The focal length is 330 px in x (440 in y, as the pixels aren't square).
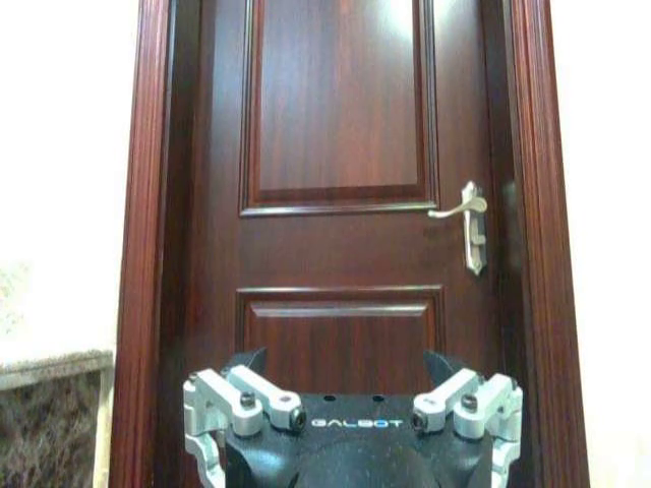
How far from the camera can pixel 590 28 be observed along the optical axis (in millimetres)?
638

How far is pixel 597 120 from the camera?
618 millimetres

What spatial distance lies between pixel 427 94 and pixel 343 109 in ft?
0.64

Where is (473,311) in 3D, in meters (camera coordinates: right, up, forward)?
(0.302, -0.101, 0.696)

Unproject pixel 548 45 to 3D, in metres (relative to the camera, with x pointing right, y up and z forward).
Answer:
(0.413, 0.289, 0.621)

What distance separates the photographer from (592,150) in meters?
0.61

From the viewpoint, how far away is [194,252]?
2.515ft

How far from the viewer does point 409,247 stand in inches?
28.48

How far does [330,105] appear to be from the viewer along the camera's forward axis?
0.78 metres

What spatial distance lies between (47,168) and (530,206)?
3.369ft

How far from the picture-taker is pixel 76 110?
0.75 m

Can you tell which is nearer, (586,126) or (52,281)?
(586,126)

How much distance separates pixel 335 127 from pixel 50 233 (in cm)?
66.2

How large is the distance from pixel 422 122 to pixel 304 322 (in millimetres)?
433

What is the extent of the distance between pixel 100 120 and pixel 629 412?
3.731 ft

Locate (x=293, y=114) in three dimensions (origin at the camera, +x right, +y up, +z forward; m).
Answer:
(-0.090, 0.240, 0.786)

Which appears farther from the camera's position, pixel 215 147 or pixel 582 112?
pixel 215 147

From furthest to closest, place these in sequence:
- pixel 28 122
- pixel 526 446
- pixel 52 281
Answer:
pixel 28 122 > pixel 52 281 > pixel 526 446

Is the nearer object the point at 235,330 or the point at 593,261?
the point at 593,261

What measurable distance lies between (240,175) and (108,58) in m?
0.37

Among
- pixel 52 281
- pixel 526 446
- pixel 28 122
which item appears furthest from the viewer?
pixel 28 122

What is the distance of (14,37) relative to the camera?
791mm

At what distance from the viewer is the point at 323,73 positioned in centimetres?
79.0
